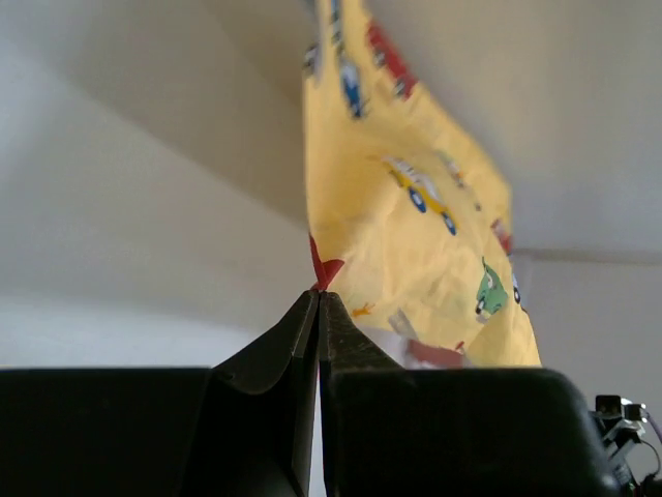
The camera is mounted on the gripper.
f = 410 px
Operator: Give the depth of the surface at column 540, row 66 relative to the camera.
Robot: It's roughly 441 millimetres from the lens.
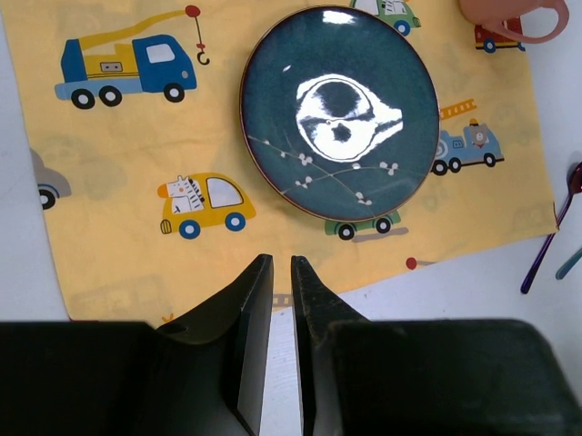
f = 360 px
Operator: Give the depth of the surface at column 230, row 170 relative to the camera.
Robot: It's roughly 338 millimetres from the lens.
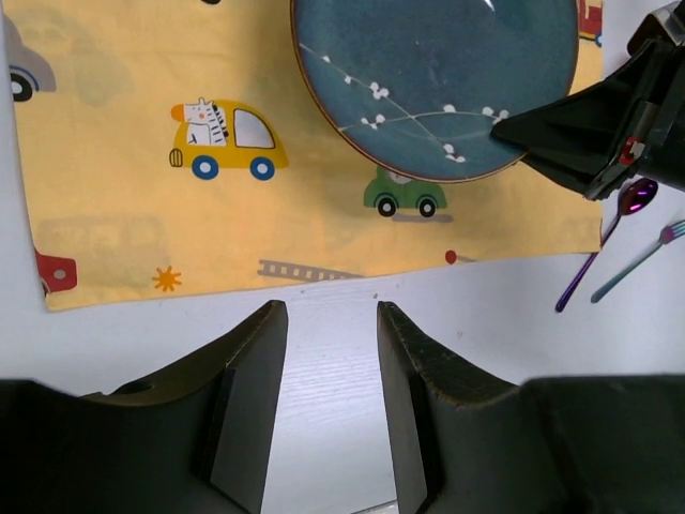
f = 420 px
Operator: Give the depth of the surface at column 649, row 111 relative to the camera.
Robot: It's roughly 270 millimetres from the lens.
